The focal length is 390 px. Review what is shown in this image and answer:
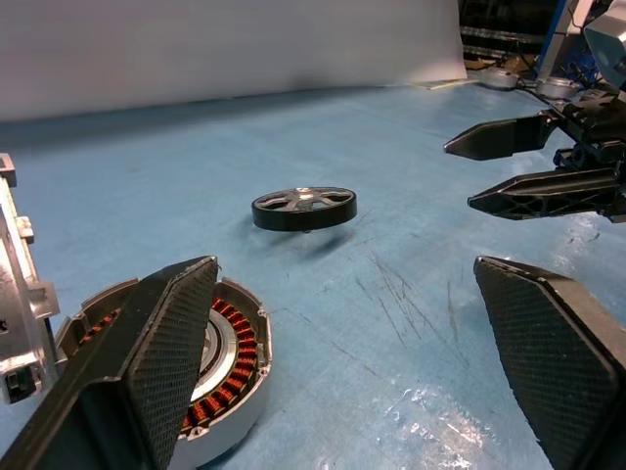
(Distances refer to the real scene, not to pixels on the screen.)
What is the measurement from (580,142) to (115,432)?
11.14 inches

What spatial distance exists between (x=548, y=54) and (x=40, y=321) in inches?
46.23

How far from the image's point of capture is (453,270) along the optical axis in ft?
0.911

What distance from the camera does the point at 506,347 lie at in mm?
91

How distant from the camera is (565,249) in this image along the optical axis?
324 mm

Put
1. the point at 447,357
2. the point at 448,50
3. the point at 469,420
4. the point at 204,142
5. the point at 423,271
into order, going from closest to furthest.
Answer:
the point at 469,420, the point at 447,357, the point at 423,271, the point at 204,142, the point at 448,50

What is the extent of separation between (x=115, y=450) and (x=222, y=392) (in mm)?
93

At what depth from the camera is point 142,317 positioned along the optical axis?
70 mm

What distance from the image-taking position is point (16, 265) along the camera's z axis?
10.6cm

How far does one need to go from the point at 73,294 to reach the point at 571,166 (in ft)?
1.052

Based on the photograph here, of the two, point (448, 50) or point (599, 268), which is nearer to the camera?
point (599, 268)

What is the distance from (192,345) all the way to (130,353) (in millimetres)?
24

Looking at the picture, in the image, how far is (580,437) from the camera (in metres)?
0.065

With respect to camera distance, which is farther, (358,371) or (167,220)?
(167,220)

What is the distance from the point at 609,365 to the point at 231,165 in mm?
385

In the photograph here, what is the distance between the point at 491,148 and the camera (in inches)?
10.03

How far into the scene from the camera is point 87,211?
30.8 centimetres

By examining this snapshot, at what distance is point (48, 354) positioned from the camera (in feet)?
0.359

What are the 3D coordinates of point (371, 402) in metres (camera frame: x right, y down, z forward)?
(0.028, 0.079, 0.184)

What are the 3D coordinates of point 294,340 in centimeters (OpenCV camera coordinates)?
(-1.0, 5.7, 21.3)

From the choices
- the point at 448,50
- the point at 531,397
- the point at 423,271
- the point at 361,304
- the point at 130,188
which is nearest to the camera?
the point at 531,397

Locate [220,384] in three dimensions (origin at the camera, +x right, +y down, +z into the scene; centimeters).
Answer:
(-3.7, 5.9, 15.5)

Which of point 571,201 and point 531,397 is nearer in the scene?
point 531,397
